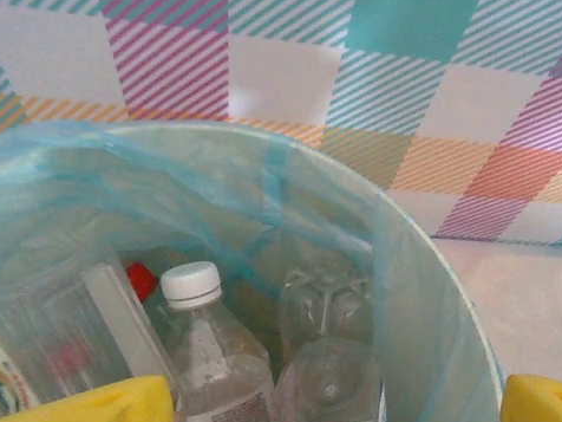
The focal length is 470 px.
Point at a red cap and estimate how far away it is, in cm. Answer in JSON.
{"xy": [144, 281], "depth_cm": 29.3}
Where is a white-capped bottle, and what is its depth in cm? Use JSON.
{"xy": [220, 363], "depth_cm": 26.0}
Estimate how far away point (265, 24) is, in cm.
33.7
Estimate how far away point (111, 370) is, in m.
0.23
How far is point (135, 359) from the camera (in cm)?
23.9
